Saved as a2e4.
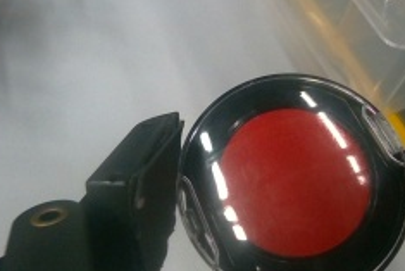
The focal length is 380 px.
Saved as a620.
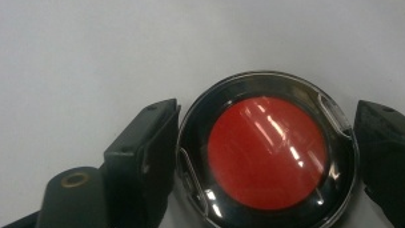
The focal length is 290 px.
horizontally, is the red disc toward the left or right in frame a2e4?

Right.

